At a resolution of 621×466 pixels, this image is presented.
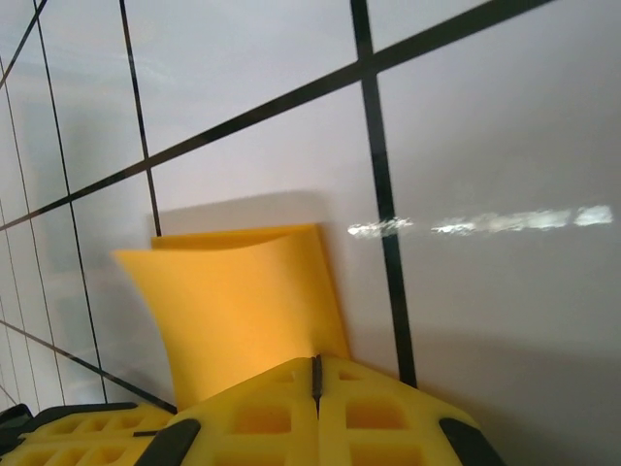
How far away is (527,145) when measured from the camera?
0.059 metres

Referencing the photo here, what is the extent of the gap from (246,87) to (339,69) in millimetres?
31

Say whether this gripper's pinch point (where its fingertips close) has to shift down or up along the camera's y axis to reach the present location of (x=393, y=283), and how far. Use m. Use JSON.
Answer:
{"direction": "up", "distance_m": 0.025}

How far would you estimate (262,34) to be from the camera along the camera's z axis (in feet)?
0.309

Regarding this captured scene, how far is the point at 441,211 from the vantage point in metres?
0.070

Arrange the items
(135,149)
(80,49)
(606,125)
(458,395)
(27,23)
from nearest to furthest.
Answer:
(606,125), (458,395), (135,149), (80,49), (27,23)

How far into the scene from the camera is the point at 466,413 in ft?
0.235

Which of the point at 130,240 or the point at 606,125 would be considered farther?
the point at 130,240

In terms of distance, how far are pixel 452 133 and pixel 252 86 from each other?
0.055 meters

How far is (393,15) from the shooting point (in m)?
0.071

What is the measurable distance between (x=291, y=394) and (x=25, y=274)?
0.339 metres

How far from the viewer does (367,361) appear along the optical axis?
0.284 ft

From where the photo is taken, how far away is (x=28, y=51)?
22.5 centimetres

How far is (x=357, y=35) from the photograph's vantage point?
0.251 ft

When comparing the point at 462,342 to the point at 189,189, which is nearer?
the point at 462,342

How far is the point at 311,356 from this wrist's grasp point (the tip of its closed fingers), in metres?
0.006

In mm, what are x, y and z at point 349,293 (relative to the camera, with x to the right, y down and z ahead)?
(9, 13, 87)

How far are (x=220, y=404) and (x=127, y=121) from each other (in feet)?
0.409

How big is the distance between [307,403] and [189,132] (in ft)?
0.297

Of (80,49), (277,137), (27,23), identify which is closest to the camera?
(277,137)

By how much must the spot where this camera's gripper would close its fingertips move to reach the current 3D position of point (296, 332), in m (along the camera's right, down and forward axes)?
(-0.006, -0.010, 0.007)

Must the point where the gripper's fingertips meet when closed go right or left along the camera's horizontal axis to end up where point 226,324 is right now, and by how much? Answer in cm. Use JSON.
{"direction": "left", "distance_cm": 2.9}

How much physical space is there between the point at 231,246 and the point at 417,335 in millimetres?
59

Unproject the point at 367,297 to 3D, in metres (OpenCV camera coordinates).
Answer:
(0.013, 0.013, 0.084)

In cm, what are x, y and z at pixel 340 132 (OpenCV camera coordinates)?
(0.6, -2.3, 8.3)

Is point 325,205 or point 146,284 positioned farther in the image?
point 146,284

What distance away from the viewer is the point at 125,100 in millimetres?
149
